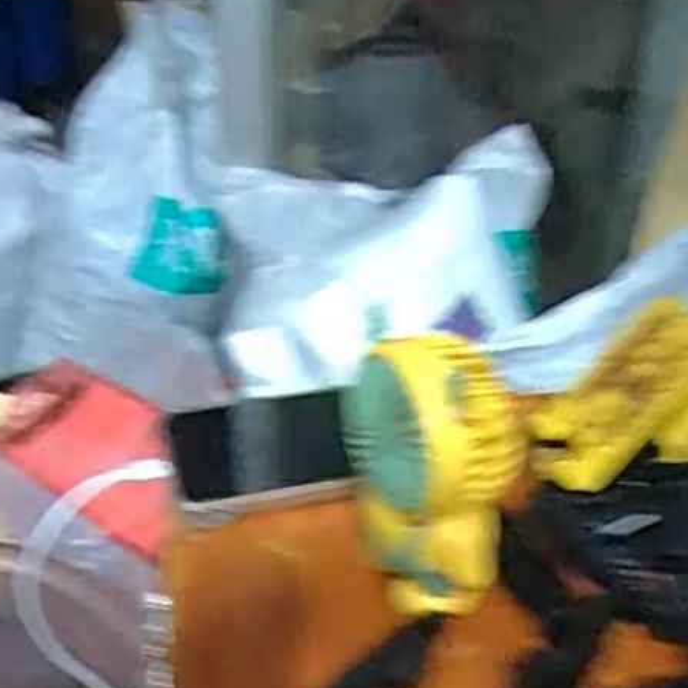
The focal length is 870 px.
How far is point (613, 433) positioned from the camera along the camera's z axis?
0.390 m

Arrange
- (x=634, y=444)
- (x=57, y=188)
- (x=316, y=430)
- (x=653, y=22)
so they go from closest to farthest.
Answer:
(x=634, y=444) → (x=316, y=430) → (x=57, y=188) → (x=653, y=22)

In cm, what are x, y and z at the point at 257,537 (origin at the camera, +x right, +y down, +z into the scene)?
(-3.8, 8.5, 38.0)

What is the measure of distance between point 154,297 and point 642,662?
84.7cm

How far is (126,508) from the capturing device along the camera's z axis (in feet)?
2.640

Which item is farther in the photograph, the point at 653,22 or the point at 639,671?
the point at 653,22

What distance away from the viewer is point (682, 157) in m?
0.998

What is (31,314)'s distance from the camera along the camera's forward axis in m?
1.146

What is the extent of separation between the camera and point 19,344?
3.768 feet

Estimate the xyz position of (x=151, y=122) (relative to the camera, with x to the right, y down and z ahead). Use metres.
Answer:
(-0.253, -0.292, 1.139)

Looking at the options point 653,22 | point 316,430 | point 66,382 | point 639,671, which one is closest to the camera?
point 639,671

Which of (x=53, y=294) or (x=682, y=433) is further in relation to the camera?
(x=53, y=294)

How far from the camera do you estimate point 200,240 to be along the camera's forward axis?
1103 millimetres

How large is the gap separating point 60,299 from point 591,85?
111.7 centimetres

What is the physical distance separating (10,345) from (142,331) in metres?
0.313

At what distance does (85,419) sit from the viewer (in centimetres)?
90.0

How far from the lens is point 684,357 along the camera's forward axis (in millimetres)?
378

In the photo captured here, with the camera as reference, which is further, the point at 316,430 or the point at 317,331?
the point at 317,331

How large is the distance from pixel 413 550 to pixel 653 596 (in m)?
0.100

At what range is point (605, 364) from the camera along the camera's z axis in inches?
16.41

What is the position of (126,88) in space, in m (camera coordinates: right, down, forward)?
(-0.273, -0.322, 1.088)

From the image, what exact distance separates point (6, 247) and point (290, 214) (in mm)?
367

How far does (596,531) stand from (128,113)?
0.907 m
